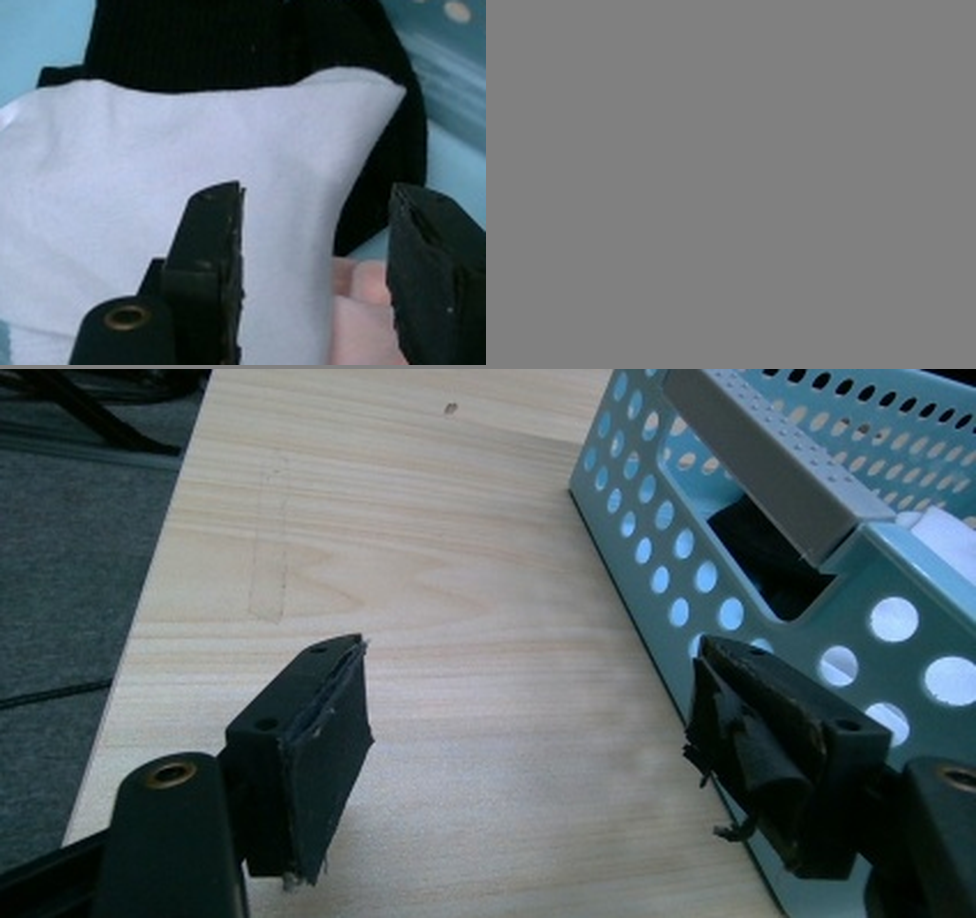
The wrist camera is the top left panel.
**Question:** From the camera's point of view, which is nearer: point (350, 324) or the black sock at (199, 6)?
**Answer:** point (350, 324)

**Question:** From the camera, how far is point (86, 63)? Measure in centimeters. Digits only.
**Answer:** 20

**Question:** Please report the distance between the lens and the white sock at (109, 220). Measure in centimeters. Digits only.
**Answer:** 17

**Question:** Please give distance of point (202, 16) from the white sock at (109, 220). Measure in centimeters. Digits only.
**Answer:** 8

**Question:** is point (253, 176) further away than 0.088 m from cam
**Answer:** yes

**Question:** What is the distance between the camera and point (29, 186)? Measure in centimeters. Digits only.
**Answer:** 17

